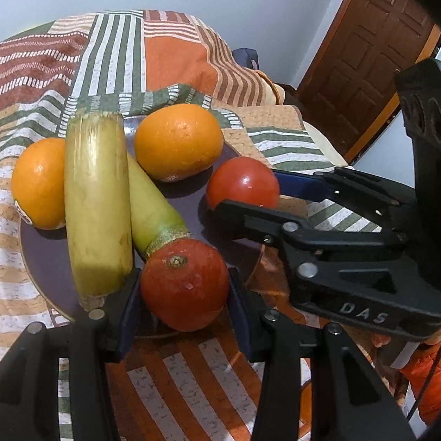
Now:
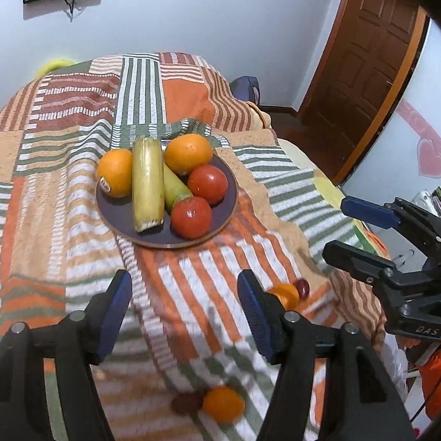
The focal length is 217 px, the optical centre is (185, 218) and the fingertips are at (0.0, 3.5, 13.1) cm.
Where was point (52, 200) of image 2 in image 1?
out of view
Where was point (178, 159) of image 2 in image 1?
[158, 152]
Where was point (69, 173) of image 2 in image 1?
out of view
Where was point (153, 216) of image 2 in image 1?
[107, 287]
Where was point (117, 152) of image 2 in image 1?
[43, 147]
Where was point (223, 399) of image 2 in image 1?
out of view
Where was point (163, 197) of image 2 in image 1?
[128, 239]
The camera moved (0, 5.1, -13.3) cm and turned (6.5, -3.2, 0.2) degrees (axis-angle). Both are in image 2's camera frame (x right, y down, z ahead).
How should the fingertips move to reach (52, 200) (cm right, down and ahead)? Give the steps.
In image 1: out of view, so can't triangulate
Depth ≈ 27.7 cm
Right of the camera ≈ -19.8 cm
Down from the camera ≈ -2.7 cm
Offset = (right, down, depth) - fingertips = (-19.8, -2.7, 27.7) - (0.0, 3.5, 13.1) = (-19.8, -6.2, 14.6) cm
If I closed now, would that point be between the fingertips? no
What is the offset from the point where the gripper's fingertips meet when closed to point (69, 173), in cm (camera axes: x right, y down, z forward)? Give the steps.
In image 1: out of view, so can't triangulate
Depth ≈ 28.0 cm
Right of the camera ≈ -17.0 cm
Down from the camera ≈ -6.6 cm
Offset = (right, down, depth) - fingertips = (-17.0, -6.6, 28.0) - (0.0, 3.5, 13.1) = (-17.0, -10.1, 14.9) cm
If I closed now, would that point be between the fingertips? no
